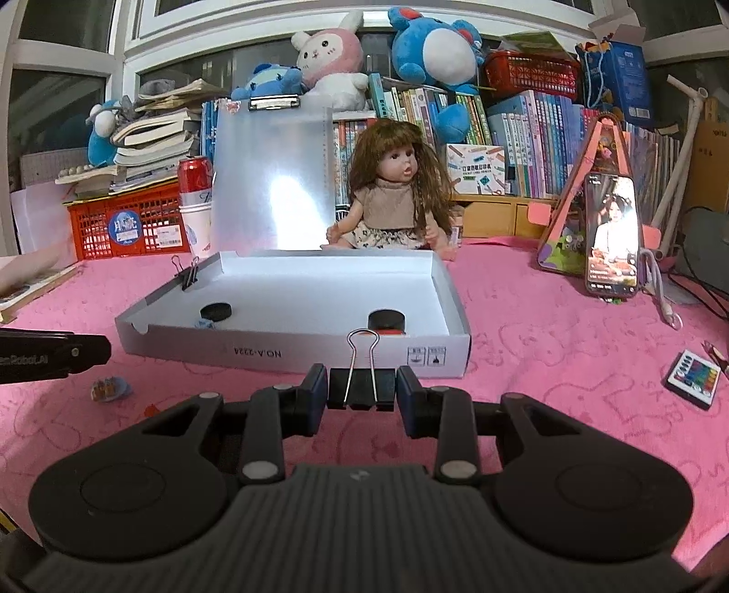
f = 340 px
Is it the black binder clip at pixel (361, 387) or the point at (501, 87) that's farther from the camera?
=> The point at (501, 87)
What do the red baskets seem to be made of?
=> Plastic
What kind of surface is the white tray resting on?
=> A pink cloth-like surface
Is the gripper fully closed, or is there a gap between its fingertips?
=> Partly open, with a gap
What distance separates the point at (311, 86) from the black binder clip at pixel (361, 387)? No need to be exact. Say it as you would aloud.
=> Seventy-four centimetres
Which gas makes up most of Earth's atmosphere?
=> Nitrogen
